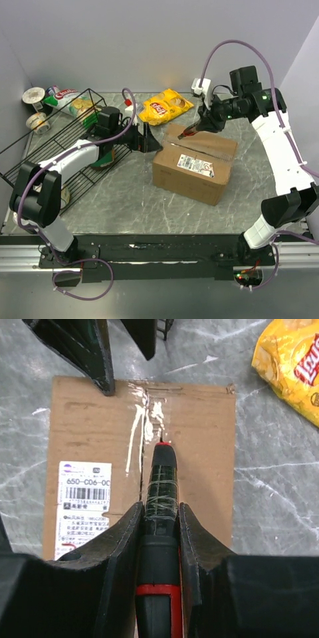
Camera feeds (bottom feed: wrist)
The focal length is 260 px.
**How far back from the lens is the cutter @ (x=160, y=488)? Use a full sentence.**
The cutter @ (x=160, y=488) sits 14.5 cm from the camera.

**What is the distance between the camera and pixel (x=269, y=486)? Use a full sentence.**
Pixel (x=269, y=486) is at a depth of 45.4 cm.

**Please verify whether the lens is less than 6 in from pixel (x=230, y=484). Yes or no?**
no

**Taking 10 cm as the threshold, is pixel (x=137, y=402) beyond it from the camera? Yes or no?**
yes

